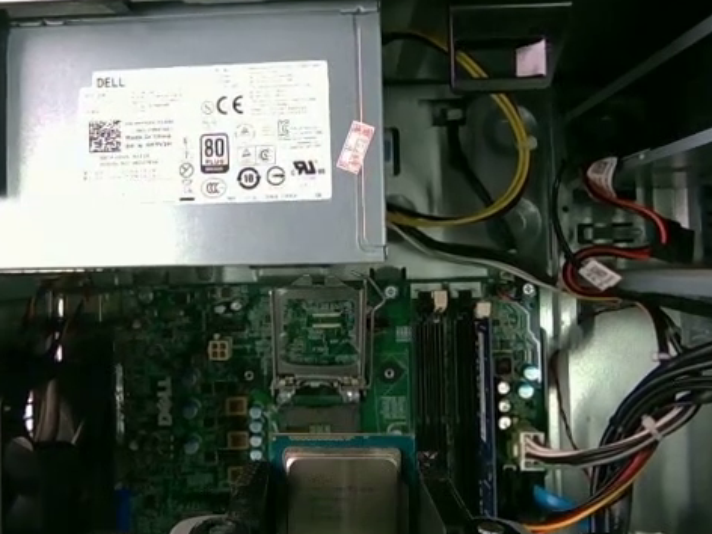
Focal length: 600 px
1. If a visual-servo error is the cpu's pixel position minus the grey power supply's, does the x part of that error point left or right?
right
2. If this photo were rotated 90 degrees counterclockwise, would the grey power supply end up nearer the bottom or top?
bottom
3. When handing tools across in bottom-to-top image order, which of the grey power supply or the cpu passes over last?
the grey power supply
